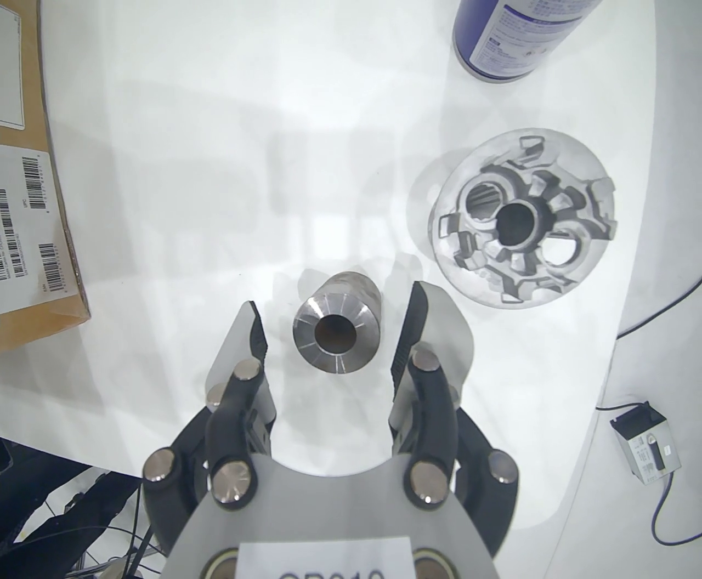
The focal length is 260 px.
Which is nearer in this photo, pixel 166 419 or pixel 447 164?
pixel 447 164

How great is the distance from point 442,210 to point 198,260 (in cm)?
15.3

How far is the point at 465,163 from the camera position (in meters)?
0.085

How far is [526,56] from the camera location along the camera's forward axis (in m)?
0.093

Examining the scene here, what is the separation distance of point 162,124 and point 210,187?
0.048 m

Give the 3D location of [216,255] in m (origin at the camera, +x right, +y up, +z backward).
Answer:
(-0.081, 0.023, -0.169)

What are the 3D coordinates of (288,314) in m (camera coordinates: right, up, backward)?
(-0.035, -0.016, -0.172)

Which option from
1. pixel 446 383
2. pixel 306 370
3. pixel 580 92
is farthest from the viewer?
pixel 306 370

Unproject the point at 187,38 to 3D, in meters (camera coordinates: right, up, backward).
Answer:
(-0.086, 0.142, -0.134)

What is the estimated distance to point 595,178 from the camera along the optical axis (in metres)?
0.074

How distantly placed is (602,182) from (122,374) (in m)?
0.312

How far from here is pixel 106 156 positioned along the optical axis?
0.161 m

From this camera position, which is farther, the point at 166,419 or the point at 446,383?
the point at 166,419

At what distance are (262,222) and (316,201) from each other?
0.117 ft

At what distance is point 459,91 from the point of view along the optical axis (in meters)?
0.123

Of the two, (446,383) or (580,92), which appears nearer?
(446,383)

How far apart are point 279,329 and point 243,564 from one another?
131mm

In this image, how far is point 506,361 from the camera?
0.156 m

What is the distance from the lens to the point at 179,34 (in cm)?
13.4

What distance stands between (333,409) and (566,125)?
0.213 metres

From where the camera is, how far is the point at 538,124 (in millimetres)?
121

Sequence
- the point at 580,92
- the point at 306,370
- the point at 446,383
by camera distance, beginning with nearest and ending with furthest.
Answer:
the point at 446,383 < the point at 580,92 < the point at 306,370

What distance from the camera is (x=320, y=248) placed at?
15.6 centimetres
